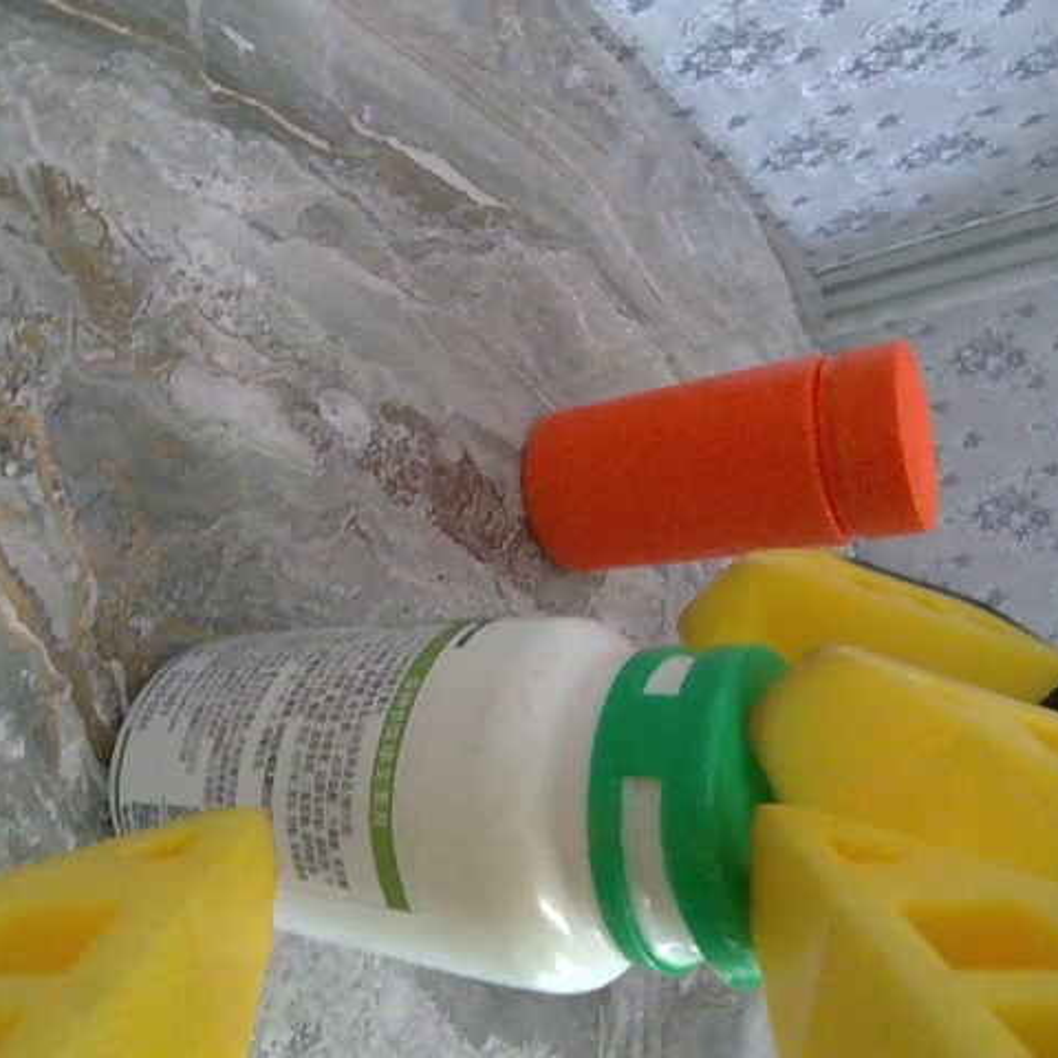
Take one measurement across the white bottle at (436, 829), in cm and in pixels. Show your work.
Actual size: about 4.3 cm
Endpoints: (425, 963), (454, 625)
Size in pixels = sqrt((454 - 425)^2 + (963 - 625)^2) = 339 px
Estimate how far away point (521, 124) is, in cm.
29.6
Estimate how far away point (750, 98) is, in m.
0.441
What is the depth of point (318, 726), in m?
0.118
